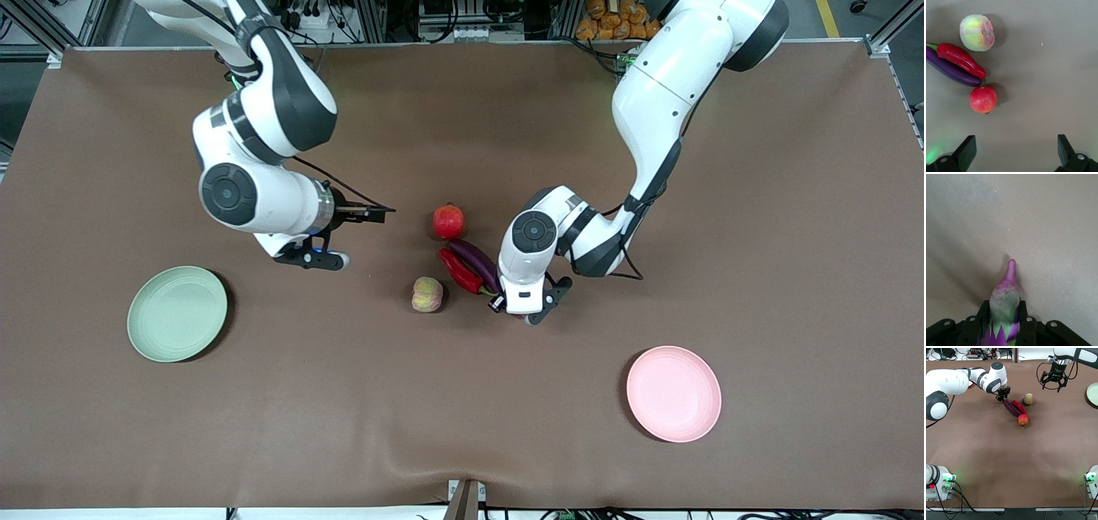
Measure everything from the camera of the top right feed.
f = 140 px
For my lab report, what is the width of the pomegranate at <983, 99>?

Roughly 7.7 centimetres.

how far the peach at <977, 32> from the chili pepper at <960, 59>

Roughly 10.5 centimetres.

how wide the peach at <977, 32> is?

Roughly 7.3 centimetres.

